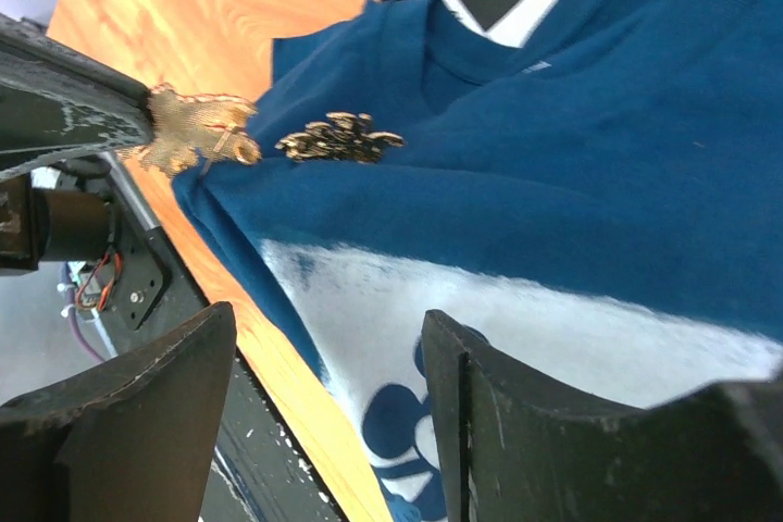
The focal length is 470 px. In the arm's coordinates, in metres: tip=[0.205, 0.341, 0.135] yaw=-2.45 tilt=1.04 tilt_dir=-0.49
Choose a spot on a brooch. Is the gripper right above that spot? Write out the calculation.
Brooch: pixel (201, 120)
Going straight down, the gripper lands at: (367, 310)
Offset right in the image ≈ -0.023 m
Offset up in the image ≈ 0.059 m
Image right, in the arm's axes = (cos(yaw), sin(yaw)) = (cos(-2.45), sin(-2.45)) = (-0.770, -0.638)
Image up, in the arm's axes = (-sin(yaw), cos(yaw)) = (0.638, -0.770)
Move = offset right × image right + offset up × image up = -0.023 × (-0.770, -0.638) + 0.059 × (0.638, -0.770) = (0.055, -0.031) m
New position = tip + move = (0.205, 0.341) + (0.055, -0.031) = (0.260, 0.310) m
Distance to move = √(0.055² + (-0.031)²) = 0.063 m
Lined up (within 0.02 m)? 0.063 ≥ 0.02, so no
